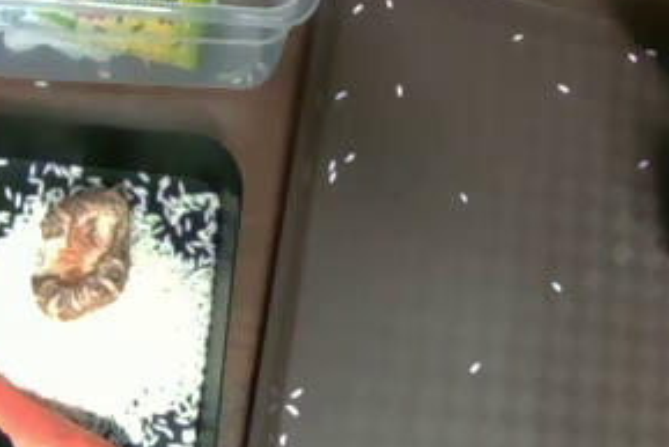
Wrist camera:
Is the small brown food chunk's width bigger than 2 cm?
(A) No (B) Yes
B
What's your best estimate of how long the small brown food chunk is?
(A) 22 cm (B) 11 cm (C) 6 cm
C
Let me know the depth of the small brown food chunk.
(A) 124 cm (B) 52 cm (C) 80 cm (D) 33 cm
D
